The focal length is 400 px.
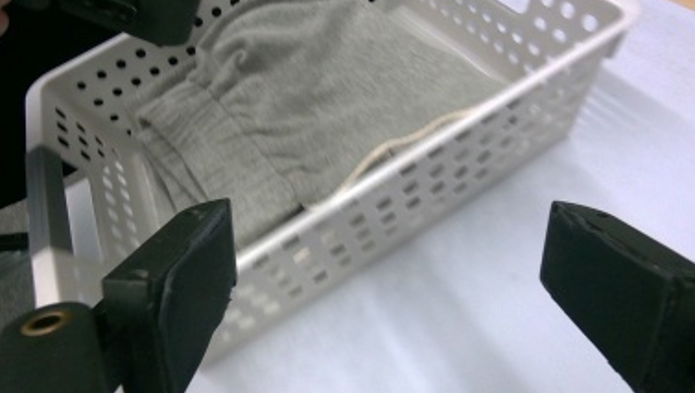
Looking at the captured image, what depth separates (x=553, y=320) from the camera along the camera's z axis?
19.2 centimetres

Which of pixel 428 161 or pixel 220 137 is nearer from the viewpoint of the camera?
pixel 428 161

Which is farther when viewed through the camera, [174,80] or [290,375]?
[174,80]

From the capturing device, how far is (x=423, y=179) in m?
0.183

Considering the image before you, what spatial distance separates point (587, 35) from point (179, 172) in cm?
26.2

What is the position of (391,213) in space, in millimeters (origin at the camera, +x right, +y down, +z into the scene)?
(21, 8, 193)

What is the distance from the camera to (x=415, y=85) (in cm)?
27.1

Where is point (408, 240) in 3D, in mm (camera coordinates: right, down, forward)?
(35, 26, 233)

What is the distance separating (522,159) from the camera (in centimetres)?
23.4

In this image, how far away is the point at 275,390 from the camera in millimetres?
206

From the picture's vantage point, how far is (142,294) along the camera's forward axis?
61 millimetres

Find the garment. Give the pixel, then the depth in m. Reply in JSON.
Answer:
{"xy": [332, 78], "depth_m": 0.297}

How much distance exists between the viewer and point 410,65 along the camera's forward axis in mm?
281

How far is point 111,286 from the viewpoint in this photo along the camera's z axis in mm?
62

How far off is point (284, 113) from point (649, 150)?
230mm

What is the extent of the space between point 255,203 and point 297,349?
89mm

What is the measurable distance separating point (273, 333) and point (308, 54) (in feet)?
0.666

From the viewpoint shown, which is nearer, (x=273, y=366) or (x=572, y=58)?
(x=572, y=58)
